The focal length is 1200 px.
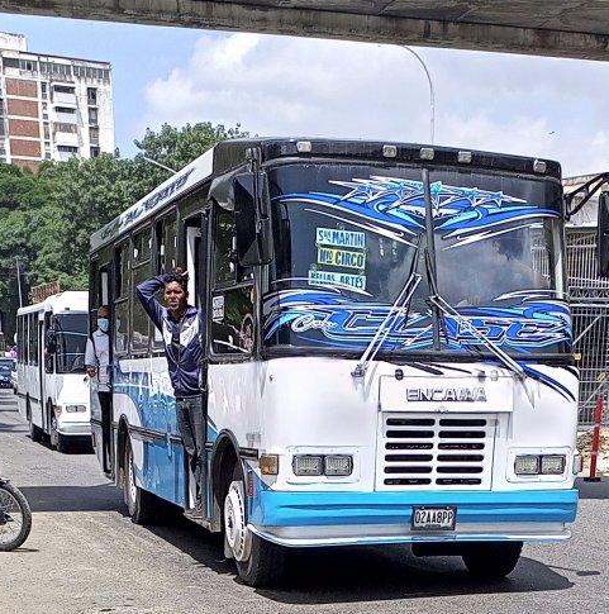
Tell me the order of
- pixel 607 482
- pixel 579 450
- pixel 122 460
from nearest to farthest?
pixel 122 460 < pixel 607 482 < pixel 579 450

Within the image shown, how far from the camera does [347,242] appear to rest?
27.1ft

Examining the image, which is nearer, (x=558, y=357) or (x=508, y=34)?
(x=558, y=357)

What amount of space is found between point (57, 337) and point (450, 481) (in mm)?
16235

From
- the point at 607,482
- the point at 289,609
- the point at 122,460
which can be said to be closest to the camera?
the point at 289,609

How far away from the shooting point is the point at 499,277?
857cm

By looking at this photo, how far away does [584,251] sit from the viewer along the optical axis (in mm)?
35345

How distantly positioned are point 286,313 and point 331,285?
1.22 feet

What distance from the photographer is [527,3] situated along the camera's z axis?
14386 millimetres

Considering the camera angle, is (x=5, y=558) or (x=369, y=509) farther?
(x=5, y=558)

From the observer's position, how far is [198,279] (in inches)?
392

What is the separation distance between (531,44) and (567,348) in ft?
26.4

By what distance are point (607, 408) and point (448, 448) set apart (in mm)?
17592

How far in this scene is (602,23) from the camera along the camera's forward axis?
1529 centimetres

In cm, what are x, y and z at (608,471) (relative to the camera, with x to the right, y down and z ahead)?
(514, 278, 2007)

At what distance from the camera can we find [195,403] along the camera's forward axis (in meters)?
9.83

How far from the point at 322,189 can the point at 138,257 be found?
15.6 feet

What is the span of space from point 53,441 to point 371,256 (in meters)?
17.3

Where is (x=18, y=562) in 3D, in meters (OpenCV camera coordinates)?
(-2.42, 2.16, 10.12)

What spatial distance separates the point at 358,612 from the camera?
7959 mm

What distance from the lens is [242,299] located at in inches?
342

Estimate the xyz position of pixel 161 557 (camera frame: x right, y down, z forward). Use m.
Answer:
(-1.26, 2.20, 10.49)

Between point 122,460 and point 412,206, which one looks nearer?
point 412,206
